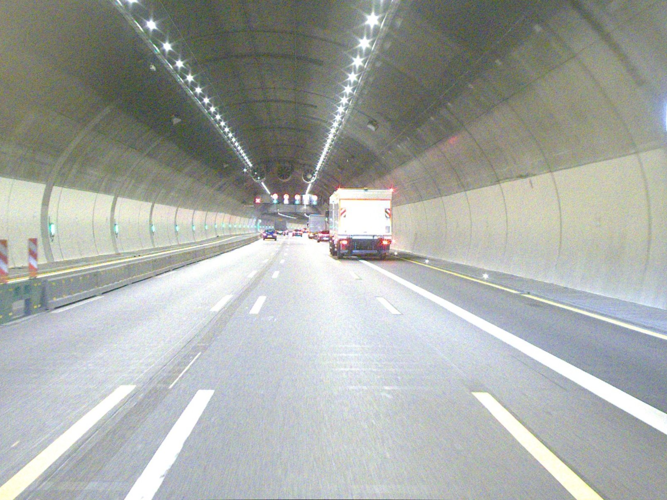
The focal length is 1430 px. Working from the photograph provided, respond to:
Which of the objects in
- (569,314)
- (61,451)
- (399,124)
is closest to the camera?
(61,451)

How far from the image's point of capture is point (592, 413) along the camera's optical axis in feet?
40.0

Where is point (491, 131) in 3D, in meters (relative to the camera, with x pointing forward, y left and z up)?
(46.42, -5.13, 3.82)

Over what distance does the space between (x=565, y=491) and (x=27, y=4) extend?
87.8 ft

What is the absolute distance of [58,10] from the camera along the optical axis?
3504 centimetres

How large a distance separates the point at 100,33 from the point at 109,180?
86.0 ft

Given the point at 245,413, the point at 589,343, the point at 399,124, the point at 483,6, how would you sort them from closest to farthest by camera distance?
the point at 245,413
the point at 589,343
the point at 483,6
the point at 399,124

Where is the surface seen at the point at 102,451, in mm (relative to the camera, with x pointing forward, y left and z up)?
(9546, 1544, -1342)

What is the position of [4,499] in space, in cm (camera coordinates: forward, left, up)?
(789, 182, -137)

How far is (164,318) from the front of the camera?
76.8ft

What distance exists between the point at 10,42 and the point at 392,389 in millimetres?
23639

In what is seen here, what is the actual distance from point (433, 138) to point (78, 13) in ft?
89.3

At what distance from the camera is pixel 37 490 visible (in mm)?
8211

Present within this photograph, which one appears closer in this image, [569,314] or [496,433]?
[496,433]

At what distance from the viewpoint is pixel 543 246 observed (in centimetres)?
4317

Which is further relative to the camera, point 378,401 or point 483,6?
point 483,6

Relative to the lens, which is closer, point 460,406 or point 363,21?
point 460,406

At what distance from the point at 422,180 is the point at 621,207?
47640 millimetres

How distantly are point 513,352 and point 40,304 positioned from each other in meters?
9.36

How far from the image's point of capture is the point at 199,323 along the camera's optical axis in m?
22.2

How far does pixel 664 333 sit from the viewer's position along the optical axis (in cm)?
2096

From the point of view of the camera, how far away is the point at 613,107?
29.4m

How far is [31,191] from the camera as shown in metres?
49.4
